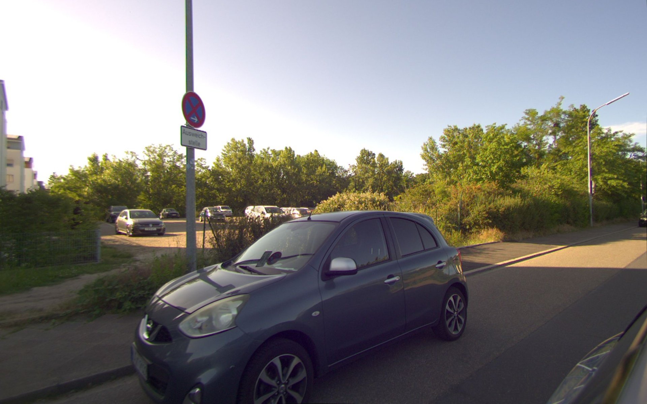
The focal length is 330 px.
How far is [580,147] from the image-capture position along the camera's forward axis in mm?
31333

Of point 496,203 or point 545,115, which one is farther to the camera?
point 545,115

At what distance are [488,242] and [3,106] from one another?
176 ft

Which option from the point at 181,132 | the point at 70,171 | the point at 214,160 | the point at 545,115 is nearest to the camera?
the point at 181,132

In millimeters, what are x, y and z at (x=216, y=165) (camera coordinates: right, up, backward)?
(-24176, 7350, -78843)

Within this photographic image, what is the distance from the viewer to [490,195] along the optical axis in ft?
54.0

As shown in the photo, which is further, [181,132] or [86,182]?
[86,182]

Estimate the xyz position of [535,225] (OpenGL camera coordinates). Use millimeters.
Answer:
(10779, -1305, -16680)

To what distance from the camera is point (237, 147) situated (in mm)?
73318

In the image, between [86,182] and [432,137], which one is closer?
[432,137]

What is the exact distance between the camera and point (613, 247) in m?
12.0

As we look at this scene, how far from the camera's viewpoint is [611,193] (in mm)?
30499

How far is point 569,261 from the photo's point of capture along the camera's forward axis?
366 inches

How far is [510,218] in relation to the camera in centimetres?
1483

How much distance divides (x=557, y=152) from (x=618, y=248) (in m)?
29.0

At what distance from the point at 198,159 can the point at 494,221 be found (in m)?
68.1

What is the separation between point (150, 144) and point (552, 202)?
68.8 meters

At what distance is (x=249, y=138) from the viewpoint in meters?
76.0

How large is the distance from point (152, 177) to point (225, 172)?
14.0m

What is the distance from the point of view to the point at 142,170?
222 ft

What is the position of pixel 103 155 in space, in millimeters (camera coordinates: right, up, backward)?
(-30435, 5788, -47146)

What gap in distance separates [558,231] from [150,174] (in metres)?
66.3

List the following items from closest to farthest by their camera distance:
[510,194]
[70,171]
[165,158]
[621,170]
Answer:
[510,194] → [621,170] → [70,171] → [165,158]
